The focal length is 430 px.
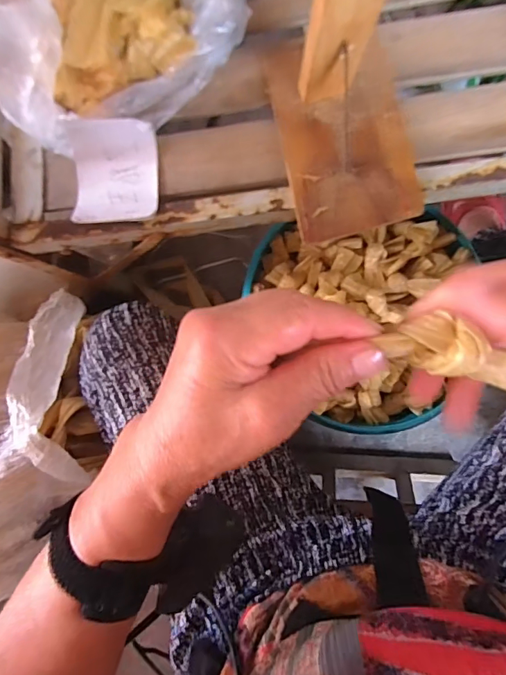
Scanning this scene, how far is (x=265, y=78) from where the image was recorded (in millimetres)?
368

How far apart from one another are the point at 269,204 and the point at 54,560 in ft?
0.970

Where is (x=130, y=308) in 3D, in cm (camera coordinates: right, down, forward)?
(-11.9, -3.1, 41.4)

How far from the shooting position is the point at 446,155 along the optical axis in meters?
0.350

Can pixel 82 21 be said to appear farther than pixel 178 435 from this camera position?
Yes

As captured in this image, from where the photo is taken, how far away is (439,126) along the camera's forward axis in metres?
0.349

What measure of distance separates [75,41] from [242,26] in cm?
14.4

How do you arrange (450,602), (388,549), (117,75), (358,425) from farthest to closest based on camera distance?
(358,425) → (388,549) → (117,75) → (450,602)

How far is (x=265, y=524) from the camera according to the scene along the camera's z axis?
0.391 m

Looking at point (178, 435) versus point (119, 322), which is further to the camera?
point (119, 322)

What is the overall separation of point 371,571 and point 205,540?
0.146 m

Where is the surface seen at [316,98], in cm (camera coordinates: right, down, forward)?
(5.4, -20.6, 35.3)

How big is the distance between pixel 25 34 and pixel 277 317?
0.332 meters

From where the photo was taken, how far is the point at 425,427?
69.3 cm

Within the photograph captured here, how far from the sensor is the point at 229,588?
381 mm

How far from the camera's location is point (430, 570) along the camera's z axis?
0.326 m

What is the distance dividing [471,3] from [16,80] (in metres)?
0.517

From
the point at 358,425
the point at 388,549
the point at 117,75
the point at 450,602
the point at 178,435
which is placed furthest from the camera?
the point at 358,425

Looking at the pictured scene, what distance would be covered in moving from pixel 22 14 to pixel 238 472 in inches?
16.21

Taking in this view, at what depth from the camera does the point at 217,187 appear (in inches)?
14.80

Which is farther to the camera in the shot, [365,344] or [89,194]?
[89,194]

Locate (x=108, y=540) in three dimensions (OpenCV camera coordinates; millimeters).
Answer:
(-69, 94, 211)

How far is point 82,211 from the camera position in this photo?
0.377m
